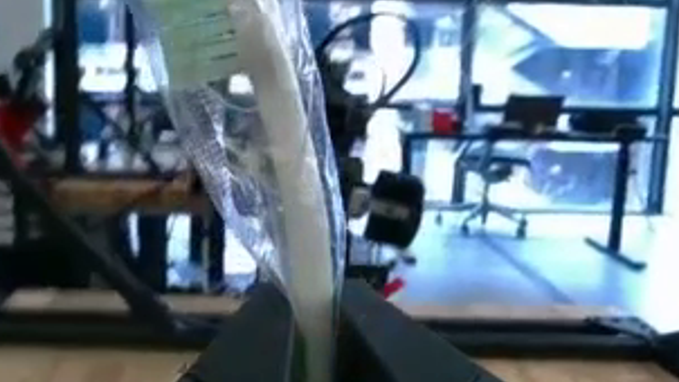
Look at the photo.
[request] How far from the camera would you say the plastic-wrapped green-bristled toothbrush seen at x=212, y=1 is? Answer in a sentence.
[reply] Its depth is about 0.12m.
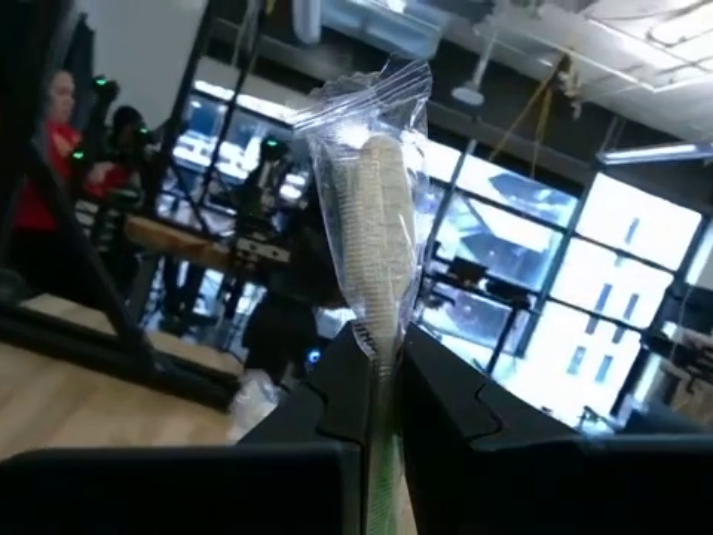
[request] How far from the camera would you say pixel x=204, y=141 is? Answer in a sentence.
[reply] Its depth is about 3.48m.
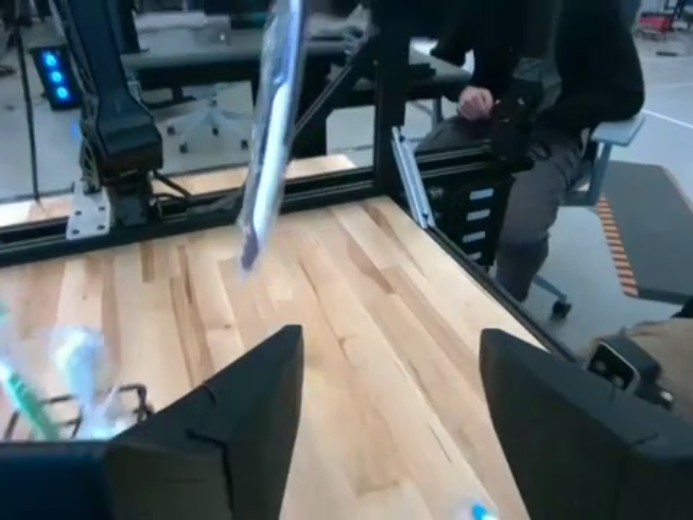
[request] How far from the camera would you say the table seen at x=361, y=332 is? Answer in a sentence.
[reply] Its depth is about 0.52m.
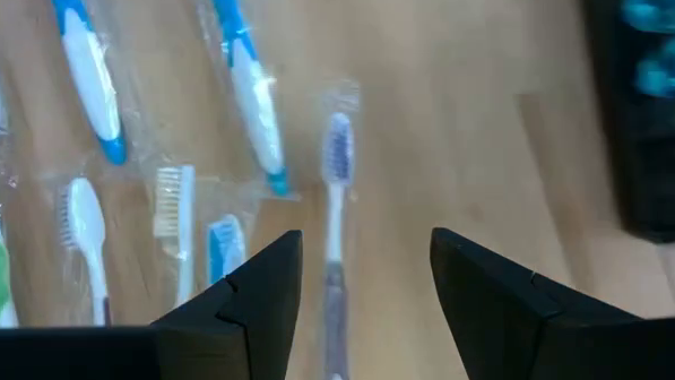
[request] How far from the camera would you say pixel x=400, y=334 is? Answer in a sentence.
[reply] Its depth is about 0.17m.
